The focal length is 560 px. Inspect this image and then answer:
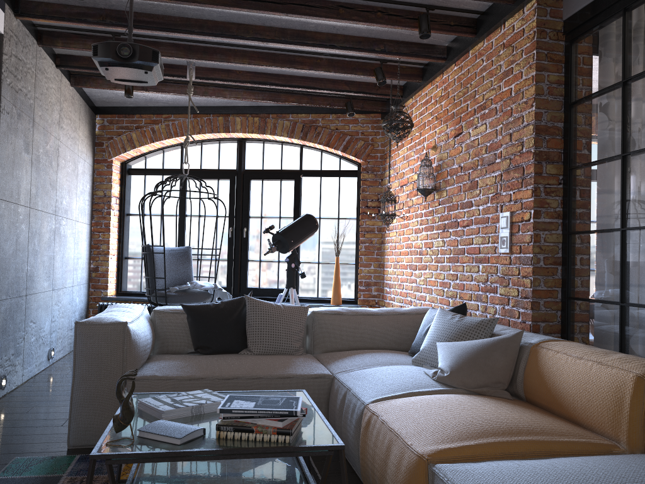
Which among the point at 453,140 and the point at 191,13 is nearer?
the point at 191,13

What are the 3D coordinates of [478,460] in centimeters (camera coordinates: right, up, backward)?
(52, -72, -186)

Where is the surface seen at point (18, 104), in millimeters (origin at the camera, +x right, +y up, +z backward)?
(-2153, 996, -3956)

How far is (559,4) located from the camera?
130 inches

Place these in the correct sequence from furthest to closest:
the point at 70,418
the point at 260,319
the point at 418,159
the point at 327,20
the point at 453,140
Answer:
the point at 418,159, the point at 453,140, the point at 327,20, the point at 260,319, the point at 70,418

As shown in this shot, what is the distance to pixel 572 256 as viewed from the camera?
3202mm

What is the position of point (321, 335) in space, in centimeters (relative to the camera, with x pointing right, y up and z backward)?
(-1, -61, -382)

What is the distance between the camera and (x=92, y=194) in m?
6.46

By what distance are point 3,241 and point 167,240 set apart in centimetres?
4057

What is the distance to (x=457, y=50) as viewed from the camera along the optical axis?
423cm

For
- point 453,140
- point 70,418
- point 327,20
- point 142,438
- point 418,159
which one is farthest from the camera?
point 418,159

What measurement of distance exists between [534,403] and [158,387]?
6.09 feet

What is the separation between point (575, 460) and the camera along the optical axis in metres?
1.76

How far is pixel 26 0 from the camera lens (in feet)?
12.6

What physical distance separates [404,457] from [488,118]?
2.61 m

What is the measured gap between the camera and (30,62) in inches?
164

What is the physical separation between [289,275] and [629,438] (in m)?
3.73

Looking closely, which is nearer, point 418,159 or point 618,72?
point 618,72

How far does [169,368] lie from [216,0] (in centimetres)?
230

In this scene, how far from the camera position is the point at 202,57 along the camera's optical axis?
15.0 feet

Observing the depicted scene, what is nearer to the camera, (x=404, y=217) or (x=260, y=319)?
(x=260, y=319)

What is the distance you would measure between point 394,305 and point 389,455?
11.8 feet

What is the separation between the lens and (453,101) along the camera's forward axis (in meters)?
4.38
